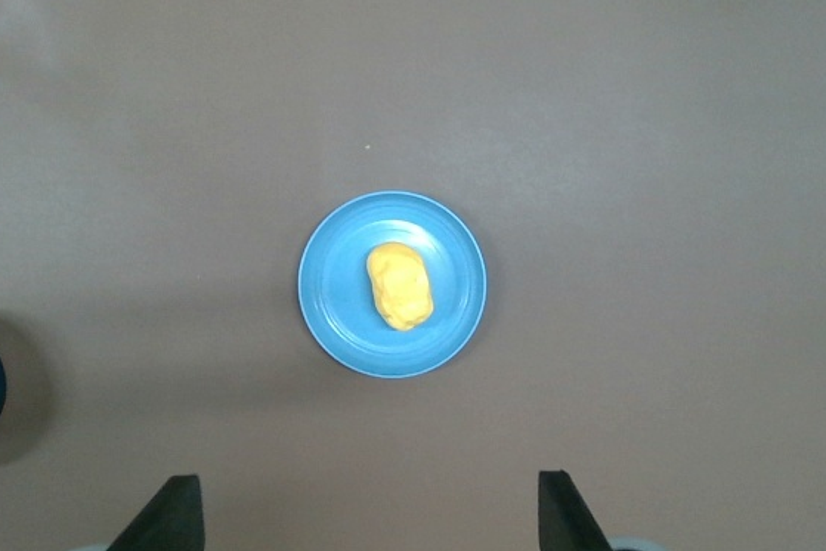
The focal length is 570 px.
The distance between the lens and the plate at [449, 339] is 62.0cm.
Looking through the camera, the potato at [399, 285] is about 57.3cm away.
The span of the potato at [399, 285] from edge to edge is 5.9cm.
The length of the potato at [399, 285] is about 9.0cm.
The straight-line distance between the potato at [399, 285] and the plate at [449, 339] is 9.2cm.
